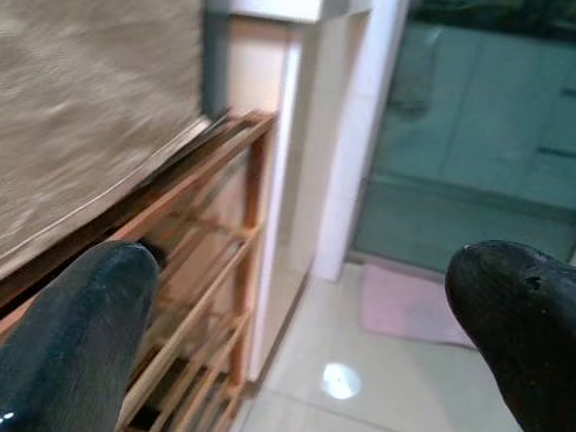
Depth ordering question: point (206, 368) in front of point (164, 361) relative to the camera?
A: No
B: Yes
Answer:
A
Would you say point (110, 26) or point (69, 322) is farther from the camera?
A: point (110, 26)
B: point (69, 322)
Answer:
A
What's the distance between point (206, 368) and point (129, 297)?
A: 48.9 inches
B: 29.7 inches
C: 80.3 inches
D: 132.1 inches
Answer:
B
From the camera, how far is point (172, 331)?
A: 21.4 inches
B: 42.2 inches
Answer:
A
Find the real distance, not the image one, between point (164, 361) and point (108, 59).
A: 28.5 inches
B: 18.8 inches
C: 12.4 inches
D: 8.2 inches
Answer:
C
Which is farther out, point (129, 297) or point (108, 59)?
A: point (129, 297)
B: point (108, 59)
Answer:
B
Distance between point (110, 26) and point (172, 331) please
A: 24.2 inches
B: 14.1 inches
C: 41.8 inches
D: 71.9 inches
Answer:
B
